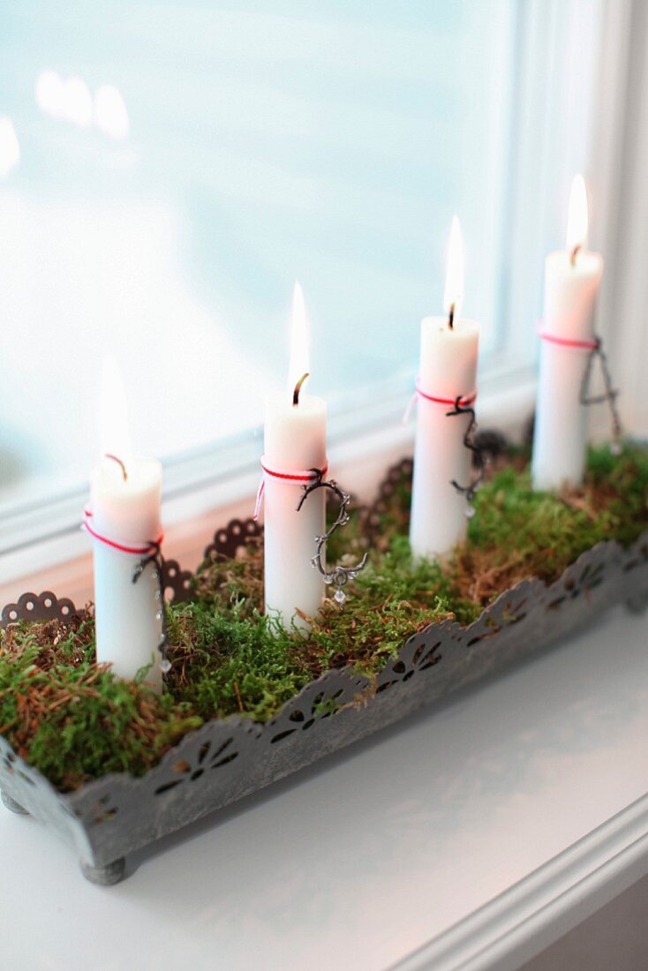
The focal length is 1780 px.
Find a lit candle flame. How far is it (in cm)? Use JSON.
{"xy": [298, 340], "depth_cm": 62.4}
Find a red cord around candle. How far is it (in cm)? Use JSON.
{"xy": [118, 545], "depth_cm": 59.2}
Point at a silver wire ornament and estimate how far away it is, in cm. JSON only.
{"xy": [321, 541], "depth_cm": 64.3}
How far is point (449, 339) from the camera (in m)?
0.673
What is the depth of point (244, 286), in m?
0.734
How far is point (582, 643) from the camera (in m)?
0.754
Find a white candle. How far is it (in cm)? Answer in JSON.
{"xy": [283, 493], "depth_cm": 63.5}
